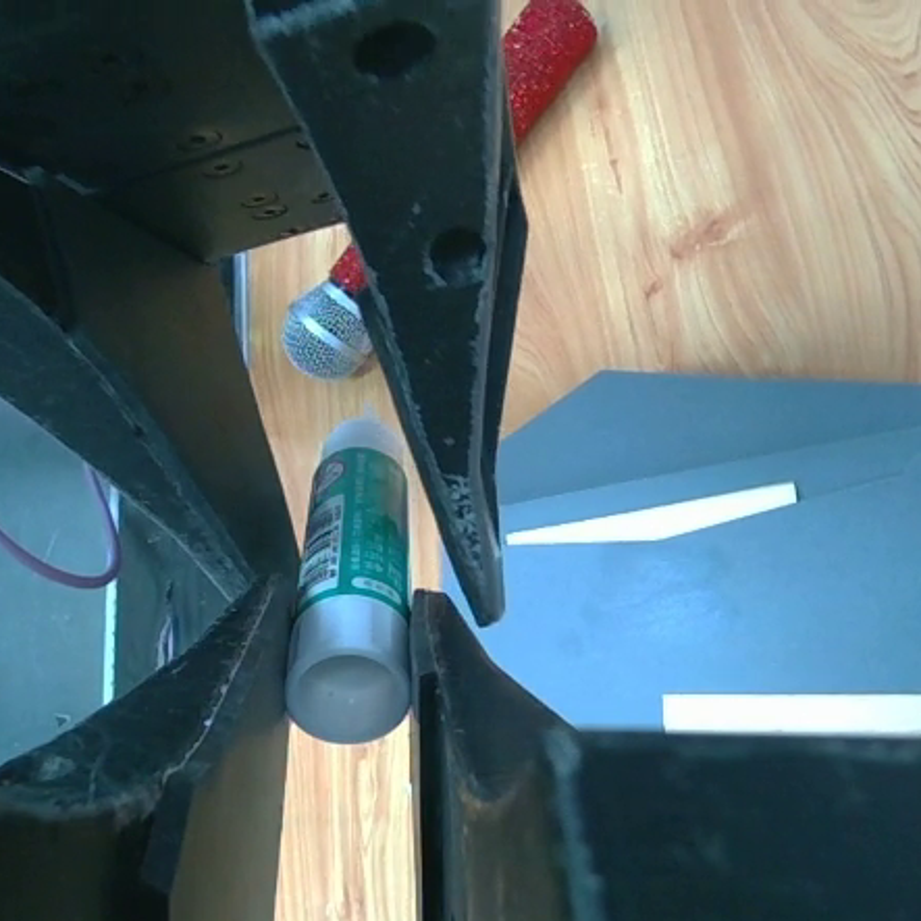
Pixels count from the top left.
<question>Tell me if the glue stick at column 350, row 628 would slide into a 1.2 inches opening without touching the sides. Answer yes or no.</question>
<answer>yes</answer>
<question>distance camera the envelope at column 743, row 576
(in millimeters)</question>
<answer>358 millimeters</answer>
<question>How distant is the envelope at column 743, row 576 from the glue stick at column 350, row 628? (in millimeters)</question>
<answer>273 millimeters</answer>
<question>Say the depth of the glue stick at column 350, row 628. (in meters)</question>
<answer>0.129 meters</answer>
